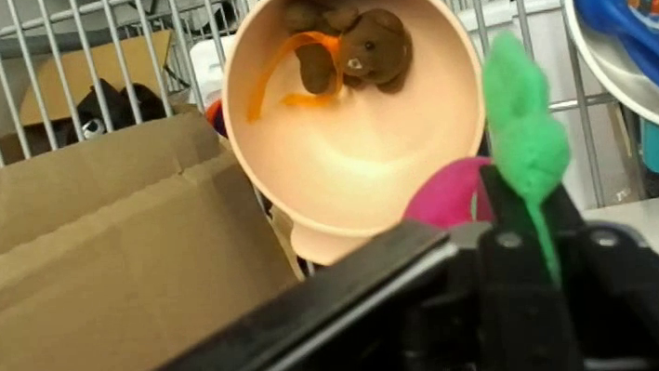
Euclidean distance the peach bowl at (355, 166) to the brown toy at (378, 50) (millimetres) ... 65
the brown toy at (378, 50) depth beyond the surface at (543, 259) (millimetres) ... 187
Euclidean the surface at (67, 312)–the surface at (168, 272) (millimetres) ... 52
viewer distance to the peach bowl at (355, 166) (millimetres) ... 343
